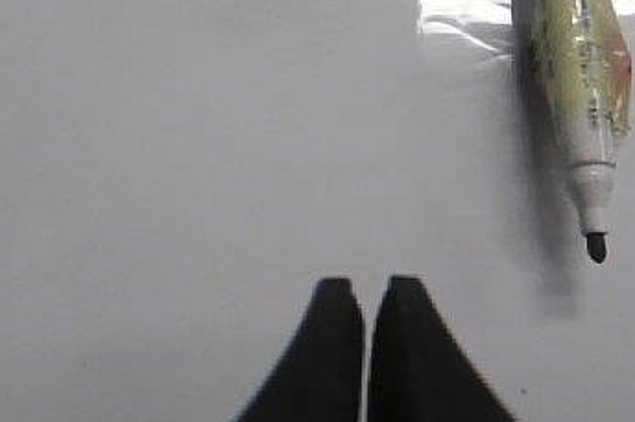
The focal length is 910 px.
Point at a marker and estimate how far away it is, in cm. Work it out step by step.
Location: (578, 46)
Edges: (531, 63), (622, 37)
Size in the image = √((622 − 531)² + (63 − 37)²) = 95 px
True size ≈ 2.8 cm
Depth = focal length × true size / size in the image = 910 × 2.8 / 95 = 26.8 cm
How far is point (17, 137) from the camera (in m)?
0.270
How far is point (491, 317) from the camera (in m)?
0.254
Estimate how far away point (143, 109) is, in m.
0.274
